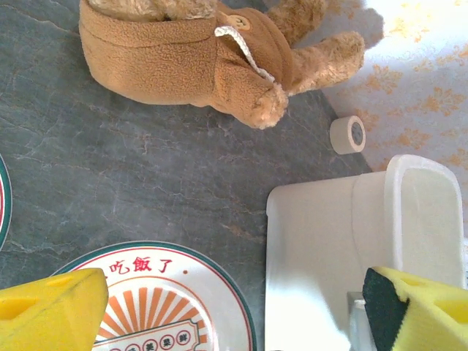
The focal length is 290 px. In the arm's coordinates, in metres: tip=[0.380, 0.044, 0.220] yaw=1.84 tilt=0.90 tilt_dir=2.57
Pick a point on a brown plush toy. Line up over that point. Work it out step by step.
Brown plush toy: pixel (199, 53)
Where the gripper would land: (72, 236)
Error right in the picture ≈ 0.067 m
Error up in the picture ≈ 0.150 m
Picture right, in the arm's axes = (cos(yaw), sin(yaw)) = (cos(1.84), sin(1.84)) = (-0.266, 0.964)
Picture up, in the arm's axes = (-sin(yaw), cos(yaw)) = (-0.964, -0.266)
Move = error right × picture right + error up × picture up = 0.067 × (-0.266, 0.964) + 0.150 × (-0.964, -0.266) = (-0.162, 0.025) m
New position = tip + move = (0.380, 0.044) + (-0.162, 0.025) = (0.218, 0.069) m
Length of the move = √((-0.162)² + 0.025²) = 0.164 m
Already lined up (within 0.02 m)? 0.164 ≥ 0.02, so no
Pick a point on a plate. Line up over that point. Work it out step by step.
Plate: pixel (174, 301)
Where the gripper would land: (72, 236)
Error right in the picture ≈ 0.096 m
Error up in the picture ≈ -0.074 m
Picture right, in the arm's axes = (cos(yaw), sin(yaw)) = (cos(1.84), sin(1.84)) = (-0.266, 0.964)
Picture up, in the arm's axes = (-sin(yaw), cos(yaw)) = (-0.964, -0.266)
Move = error right × picture right + error up × picture up = 0.096 × (-0.266, 0.964) + (-0.074) × (-0.964, -0.266) = (0.046, 0.112) m
New position = tip + move = (0.380, 0.044) + (0.046, 0.112) = (0.426, 0.156) m
Length of the move = √(0.046² + 0.112²) = 0.121 m
Already lined up (within 0.02 m)? 0.121 ≥ 0.02, so no
